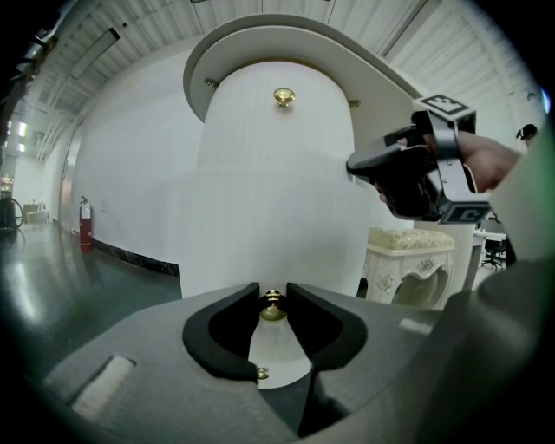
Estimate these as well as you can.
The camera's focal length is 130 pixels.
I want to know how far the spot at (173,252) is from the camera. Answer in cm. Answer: 64.6
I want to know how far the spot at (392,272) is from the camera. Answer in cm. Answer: 18.5
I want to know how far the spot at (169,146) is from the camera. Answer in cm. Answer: 62.3
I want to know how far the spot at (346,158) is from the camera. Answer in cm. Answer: 16.5
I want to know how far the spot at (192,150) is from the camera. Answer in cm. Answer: 63.6
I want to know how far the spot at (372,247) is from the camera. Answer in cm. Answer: 22.7
